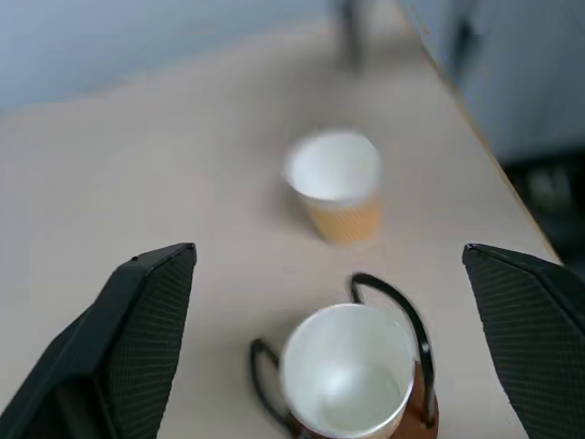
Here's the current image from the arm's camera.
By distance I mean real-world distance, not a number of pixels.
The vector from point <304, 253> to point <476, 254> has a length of 11.2 inches.
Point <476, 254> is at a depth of 3.8 inches.
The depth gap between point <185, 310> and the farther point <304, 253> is 11.1 inches.
